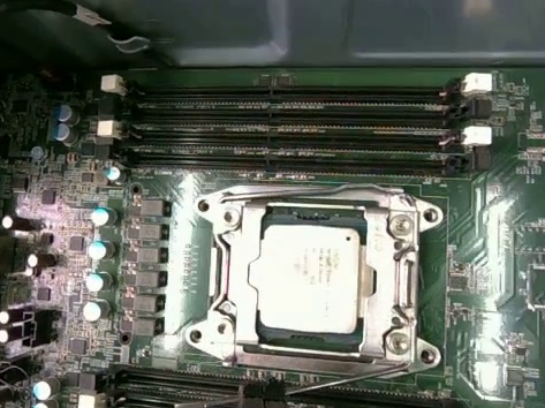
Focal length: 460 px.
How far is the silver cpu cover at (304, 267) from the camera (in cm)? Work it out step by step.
Real size ≈ 7.5 cm
Edges: (302, 370), (306, 186)
Size in the image = √((306 - 302)² + (370 - 186)²) = 184 px
Depth = focal length · real size / size in the image = 460 · 7.5 / 184 = 18.8 cm
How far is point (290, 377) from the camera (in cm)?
18.7
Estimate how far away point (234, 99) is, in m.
0.20
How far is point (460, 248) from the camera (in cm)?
18.2
